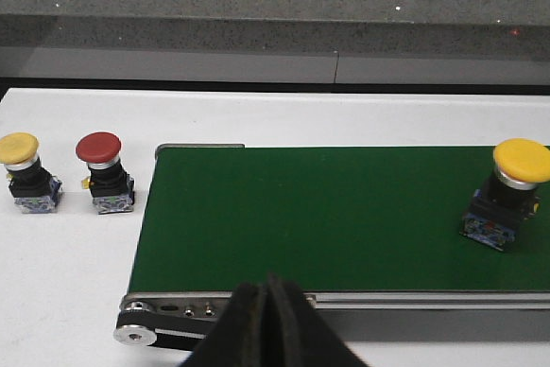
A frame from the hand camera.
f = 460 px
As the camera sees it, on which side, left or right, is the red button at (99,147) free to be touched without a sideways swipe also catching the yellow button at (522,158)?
Left

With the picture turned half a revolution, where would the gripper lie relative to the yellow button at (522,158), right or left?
Right

